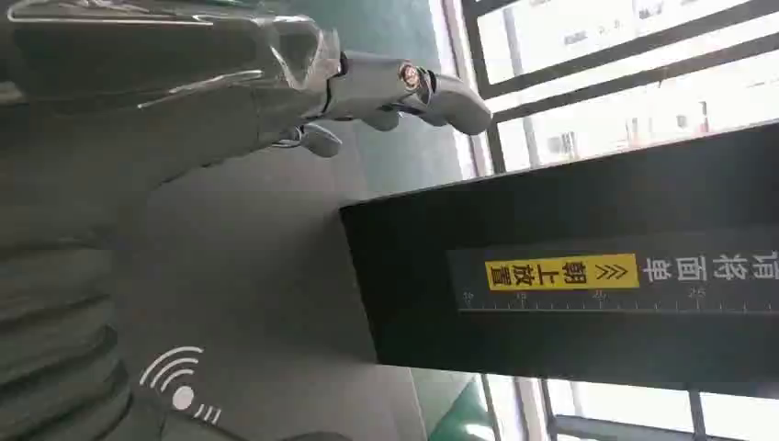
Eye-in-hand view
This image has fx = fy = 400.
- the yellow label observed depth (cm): 19.1
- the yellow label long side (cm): 7.3
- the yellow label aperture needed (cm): 1.6
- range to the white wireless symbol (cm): 16.4
